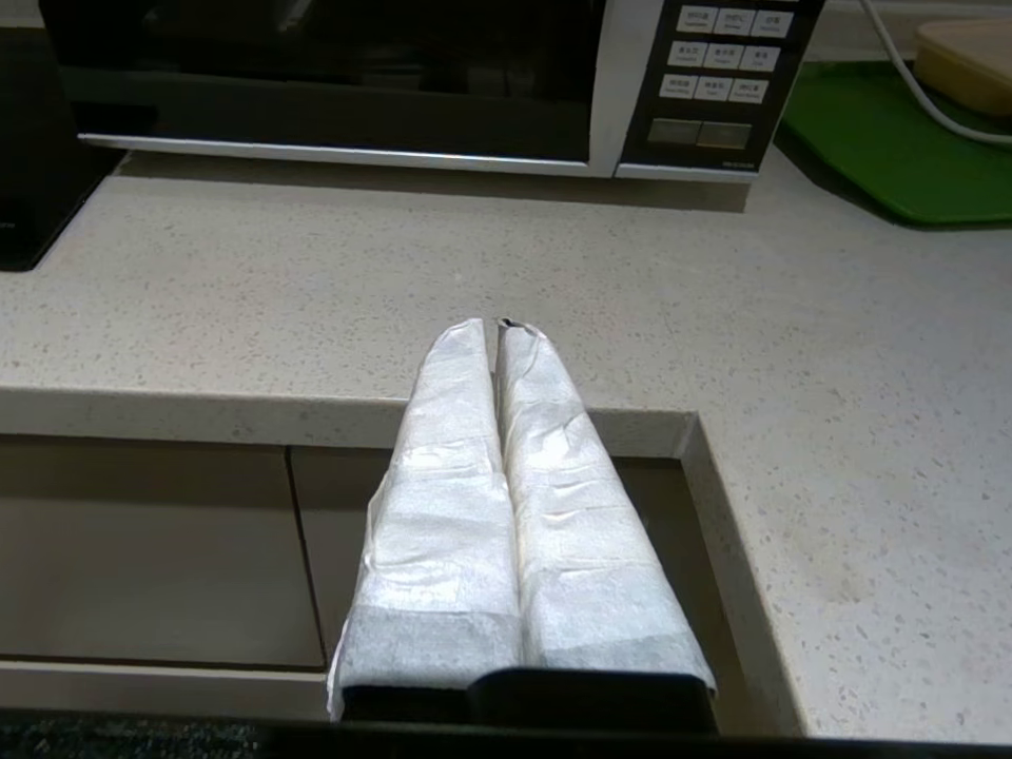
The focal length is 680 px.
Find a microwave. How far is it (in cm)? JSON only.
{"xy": [569, 88], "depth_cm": 43.6}
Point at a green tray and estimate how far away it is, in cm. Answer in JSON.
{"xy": [944, 180], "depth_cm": 52.7}
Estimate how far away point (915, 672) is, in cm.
25.5
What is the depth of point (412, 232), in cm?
45.1
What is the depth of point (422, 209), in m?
0.470
